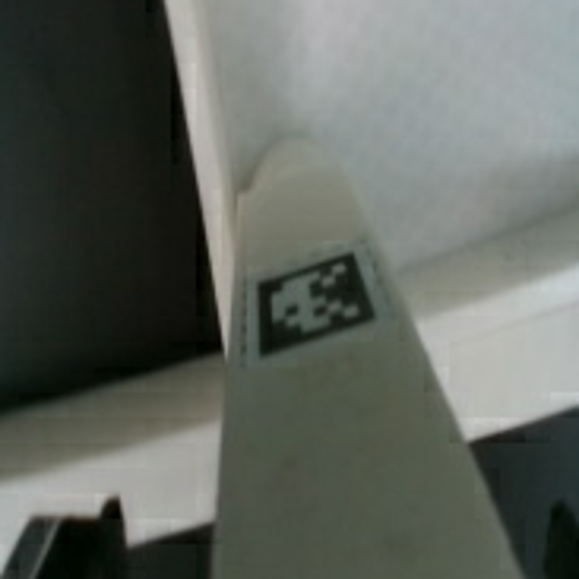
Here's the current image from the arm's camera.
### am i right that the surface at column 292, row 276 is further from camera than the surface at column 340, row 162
No.

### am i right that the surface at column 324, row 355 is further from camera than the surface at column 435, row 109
No.

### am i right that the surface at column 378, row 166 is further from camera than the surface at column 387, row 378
Yes.

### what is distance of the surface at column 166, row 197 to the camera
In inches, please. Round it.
7

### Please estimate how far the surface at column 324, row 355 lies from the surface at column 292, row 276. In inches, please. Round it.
1

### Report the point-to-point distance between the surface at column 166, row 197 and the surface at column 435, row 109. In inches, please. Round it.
4

